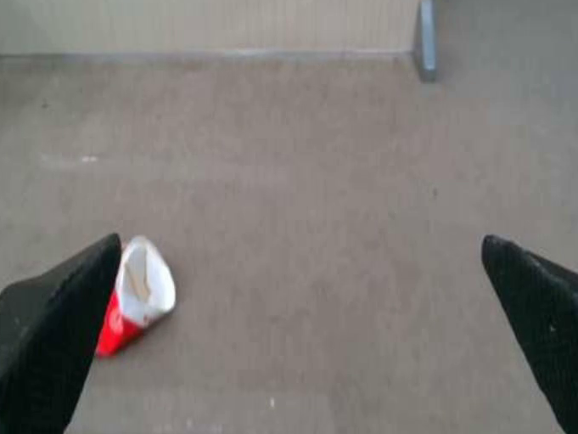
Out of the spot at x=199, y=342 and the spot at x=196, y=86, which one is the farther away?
the spot at x=196, y=86
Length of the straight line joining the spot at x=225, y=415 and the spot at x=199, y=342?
about 9 centimetres
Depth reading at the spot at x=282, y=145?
about 86 centimetres
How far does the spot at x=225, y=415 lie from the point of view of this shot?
about 46 centimetres
